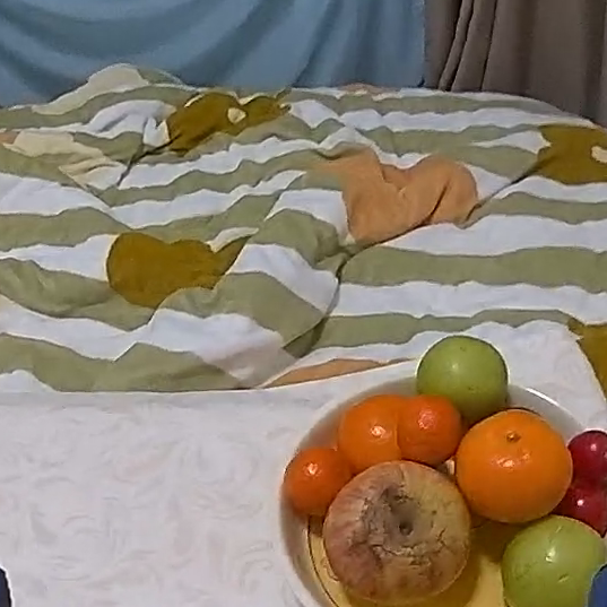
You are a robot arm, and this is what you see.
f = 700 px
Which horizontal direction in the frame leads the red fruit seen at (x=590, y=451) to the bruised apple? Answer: Left.
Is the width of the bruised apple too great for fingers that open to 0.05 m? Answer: Yes.
